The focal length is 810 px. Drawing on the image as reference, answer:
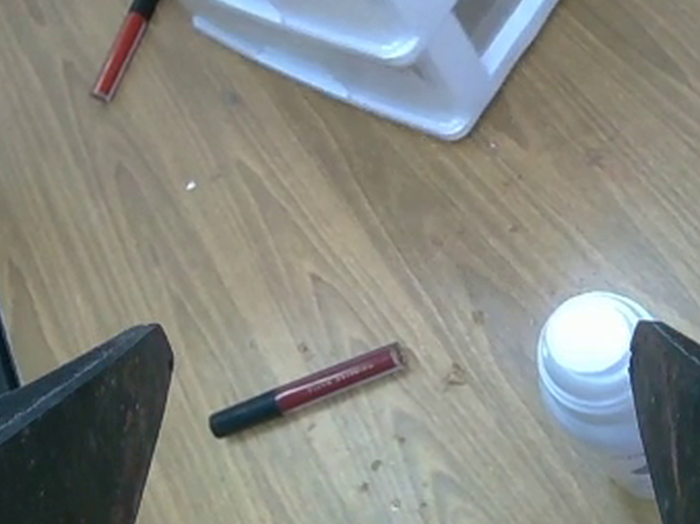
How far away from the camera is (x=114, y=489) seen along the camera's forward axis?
129 millimetres

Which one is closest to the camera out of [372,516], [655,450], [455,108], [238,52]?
[655,450]

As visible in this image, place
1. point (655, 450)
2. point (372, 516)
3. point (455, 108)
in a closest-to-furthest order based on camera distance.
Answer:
point (655, 450) → point (372, 516) → point (455, 108)

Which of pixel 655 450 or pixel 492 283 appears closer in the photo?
pixel 655 450

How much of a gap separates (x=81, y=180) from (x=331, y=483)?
0.276m

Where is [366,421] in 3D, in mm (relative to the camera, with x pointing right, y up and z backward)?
(9, -76, -390)

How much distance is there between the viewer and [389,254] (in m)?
0.420

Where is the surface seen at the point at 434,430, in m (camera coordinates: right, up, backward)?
(0.039, -0.077, -0.374)

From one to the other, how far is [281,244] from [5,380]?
0.192 metres

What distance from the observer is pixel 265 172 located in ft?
1.568

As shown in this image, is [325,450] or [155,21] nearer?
[325,450]

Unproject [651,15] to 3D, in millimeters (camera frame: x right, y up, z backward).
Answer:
(157, 129, -406)

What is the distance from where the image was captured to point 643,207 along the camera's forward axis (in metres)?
0.370

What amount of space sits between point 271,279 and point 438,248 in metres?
0.096

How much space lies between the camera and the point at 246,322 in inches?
17.43

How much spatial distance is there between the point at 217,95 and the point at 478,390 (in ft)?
0.862

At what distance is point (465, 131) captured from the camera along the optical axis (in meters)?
0.421

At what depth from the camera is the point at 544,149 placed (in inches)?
15.91

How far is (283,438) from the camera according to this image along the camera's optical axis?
0.407 m

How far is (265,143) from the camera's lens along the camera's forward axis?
1.597 ft

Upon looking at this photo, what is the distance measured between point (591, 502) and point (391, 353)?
0.373 feet

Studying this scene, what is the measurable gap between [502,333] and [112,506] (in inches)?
10.69

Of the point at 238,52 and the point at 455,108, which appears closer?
the point at 455,108
